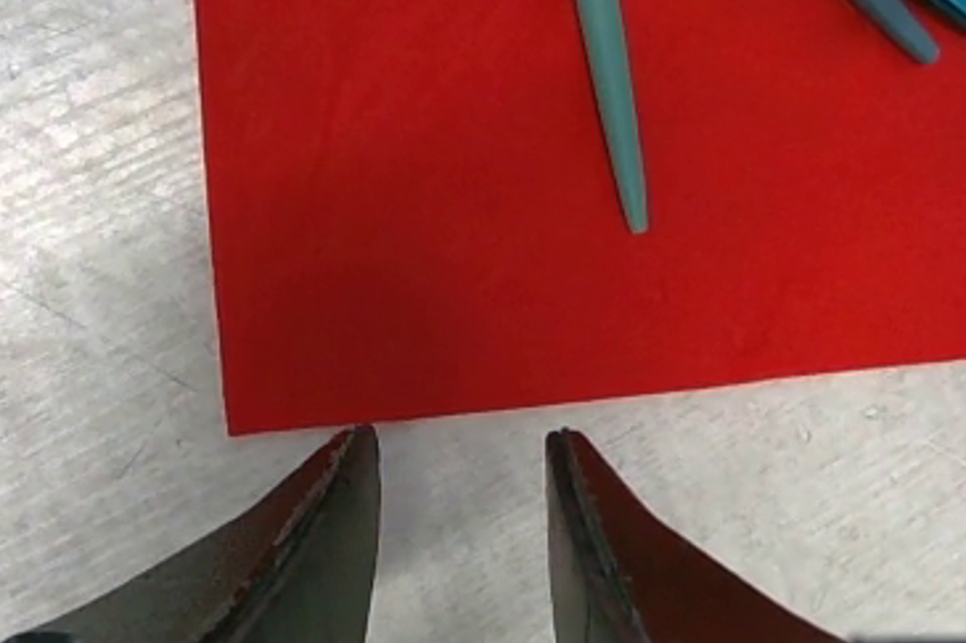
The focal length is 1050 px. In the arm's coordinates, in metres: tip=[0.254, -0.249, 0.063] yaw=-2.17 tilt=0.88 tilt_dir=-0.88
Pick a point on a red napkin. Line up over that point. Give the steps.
Red napkin: at (427, 252)
Spot straight below the gripper: (397, 408)
Gap right in the image ~ 0.005 m
Gap up in the image ~ 0.029 m
Image right, in the arm's axes = (cos(yaw), sin(yaw)) = (cos(-2.17), sin(-2.17)) = (-0.564, -0.826)
Image up, in the arm's axes = (-sin(yaw), cos(yaw)) = (0.826, -0.564)
Move = gap right * image right + gap up * image up = 0.005 * (-0.564, -0.826) + 0.029 * (0.826, -0.564) = (0.021, -0.020) m
New position = tip + move = (0.254, -0.249) + (0.021, -0.020) = (0.275, -0.269) m
Length of the move = sqrt(0.021**2 + (-0.020)**2) = 0.029 m
Lined up already (within 0.02 m)? 0.029 >= 0.02, so no
